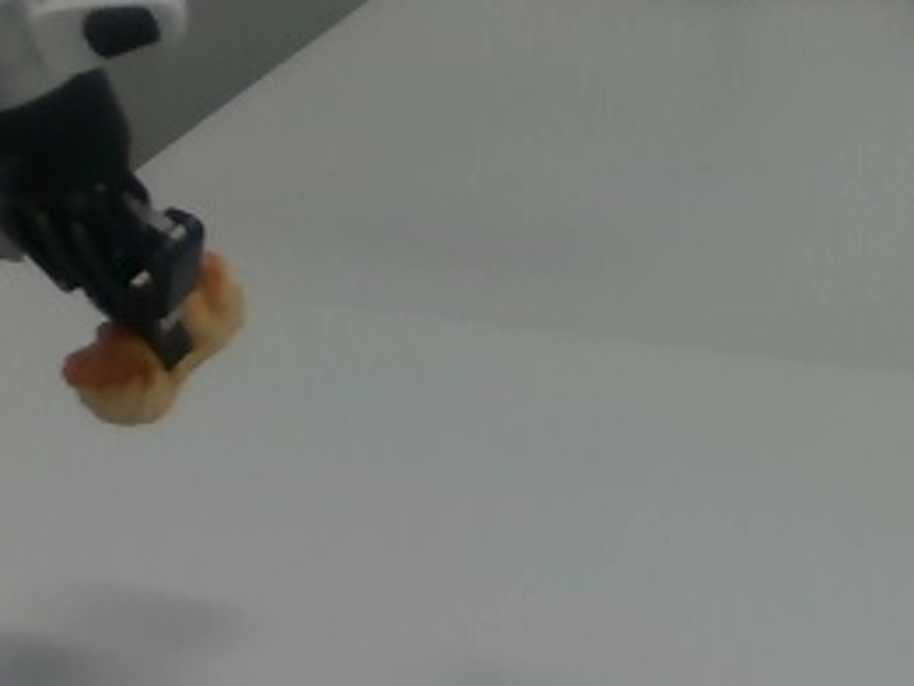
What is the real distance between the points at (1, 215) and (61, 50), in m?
0.152
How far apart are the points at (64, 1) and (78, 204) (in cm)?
11.8
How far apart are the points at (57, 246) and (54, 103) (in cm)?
9.9
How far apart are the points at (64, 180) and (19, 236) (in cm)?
9.9
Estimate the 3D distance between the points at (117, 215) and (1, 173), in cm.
5.7
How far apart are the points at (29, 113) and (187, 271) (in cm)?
11.3
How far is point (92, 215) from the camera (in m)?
1.042
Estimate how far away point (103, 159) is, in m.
1.017
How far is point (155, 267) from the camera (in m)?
1.043
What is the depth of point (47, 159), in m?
1.000
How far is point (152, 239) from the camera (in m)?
1.042
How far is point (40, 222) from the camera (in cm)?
105.7
